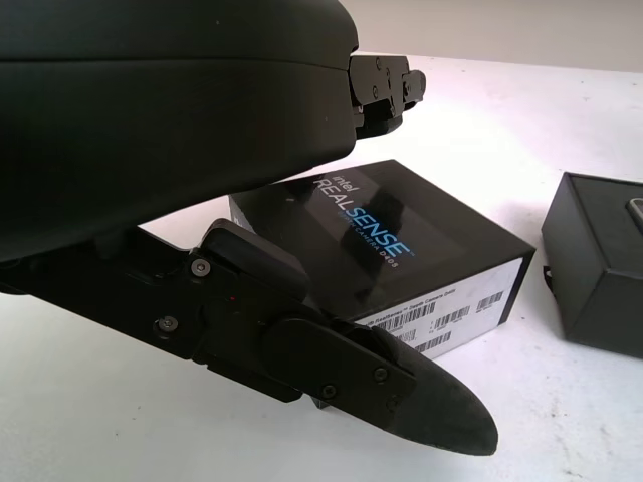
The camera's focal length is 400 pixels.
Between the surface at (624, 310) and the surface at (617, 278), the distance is 0.6 inches.
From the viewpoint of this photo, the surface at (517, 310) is 6.6 inches away.
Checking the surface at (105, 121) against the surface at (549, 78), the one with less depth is the surface at (105, 121).
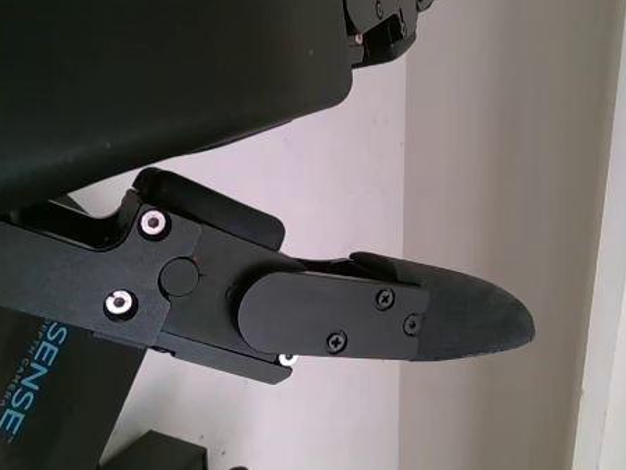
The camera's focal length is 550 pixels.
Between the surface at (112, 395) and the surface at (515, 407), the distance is 17.7 inches.
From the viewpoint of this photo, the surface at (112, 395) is 7.0 inches away.
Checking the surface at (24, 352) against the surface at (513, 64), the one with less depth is the surface at (24, 352).
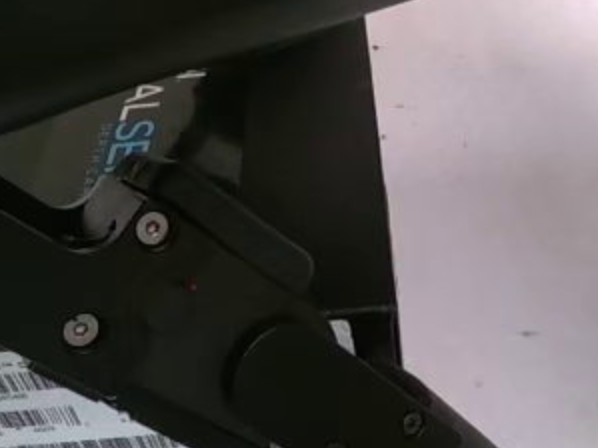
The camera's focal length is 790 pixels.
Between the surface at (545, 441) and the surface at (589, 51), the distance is 6.2 inches.
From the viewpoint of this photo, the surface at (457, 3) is 11.8 inches away.
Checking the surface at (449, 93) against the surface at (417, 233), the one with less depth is the surface at (417, 233).
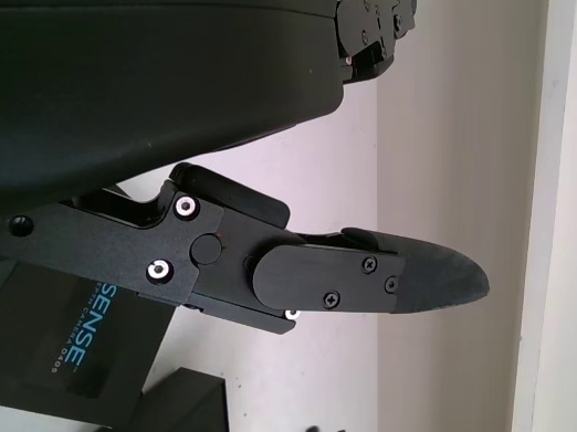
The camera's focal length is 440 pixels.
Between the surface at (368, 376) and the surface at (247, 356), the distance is 10.9 inches.
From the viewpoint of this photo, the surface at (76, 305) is 6.3 inches away.
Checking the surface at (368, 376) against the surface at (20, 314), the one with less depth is the surface at (20, 314).
